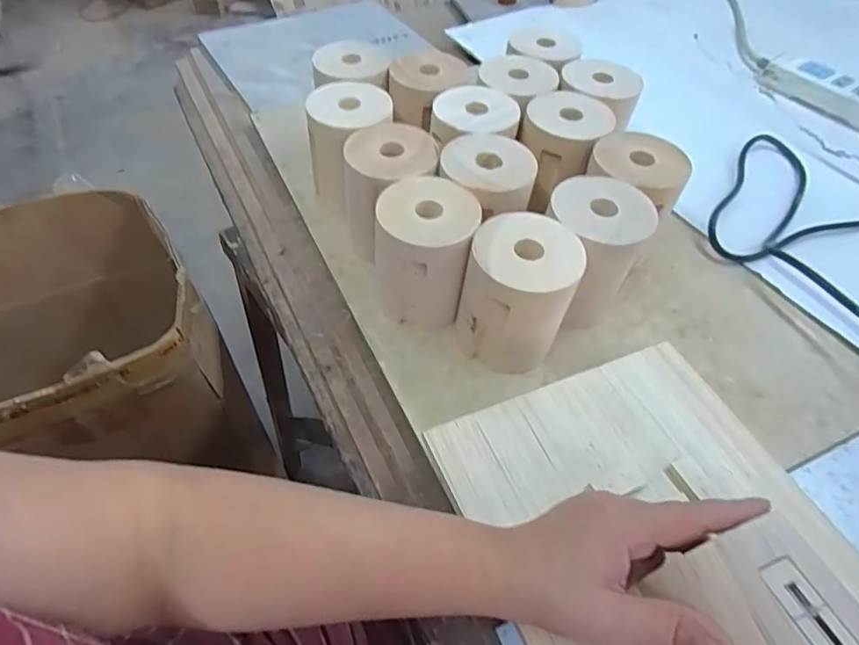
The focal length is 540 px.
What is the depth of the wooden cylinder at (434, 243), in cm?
44.7
